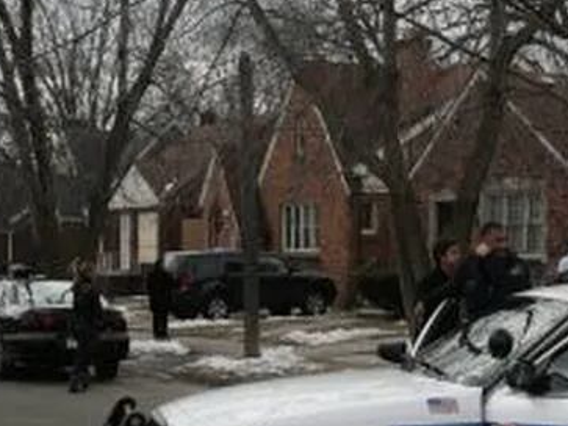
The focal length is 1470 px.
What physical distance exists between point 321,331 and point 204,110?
9394 mm

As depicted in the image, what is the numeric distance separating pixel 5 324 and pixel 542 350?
13867mm

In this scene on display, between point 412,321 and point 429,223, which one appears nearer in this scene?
point 412,321

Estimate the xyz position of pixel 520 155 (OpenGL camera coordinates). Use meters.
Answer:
(6.06, 1.46, -38.12)

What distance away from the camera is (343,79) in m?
22.6

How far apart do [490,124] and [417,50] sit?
6.91 feet

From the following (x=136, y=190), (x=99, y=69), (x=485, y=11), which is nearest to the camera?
(x=485, y=11)

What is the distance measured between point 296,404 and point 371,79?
381 inches

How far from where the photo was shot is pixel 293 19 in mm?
17206

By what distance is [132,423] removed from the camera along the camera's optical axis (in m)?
7.87

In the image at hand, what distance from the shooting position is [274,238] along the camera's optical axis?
166 feet

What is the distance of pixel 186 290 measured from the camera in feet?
120

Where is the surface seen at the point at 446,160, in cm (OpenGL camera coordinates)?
(452, 145, -4121)

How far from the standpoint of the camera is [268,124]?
4949 centimetres

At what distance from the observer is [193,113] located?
33.6 metres

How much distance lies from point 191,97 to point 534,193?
11015 millimetres

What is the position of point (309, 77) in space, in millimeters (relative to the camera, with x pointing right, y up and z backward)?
(328, 1793, -19569)

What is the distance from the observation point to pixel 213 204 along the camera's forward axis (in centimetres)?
5564

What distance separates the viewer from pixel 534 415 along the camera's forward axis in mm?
7330

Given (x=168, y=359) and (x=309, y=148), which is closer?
(x=168, y=359)

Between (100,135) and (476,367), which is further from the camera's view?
(100,135)

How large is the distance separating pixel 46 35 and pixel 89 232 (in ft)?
22.2

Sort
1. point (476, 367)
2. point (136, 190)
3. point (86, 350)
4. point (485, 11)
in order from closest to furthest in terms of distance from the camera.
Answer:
point (476, 367), point (485, 11), point (86, 350), point (136, 190)
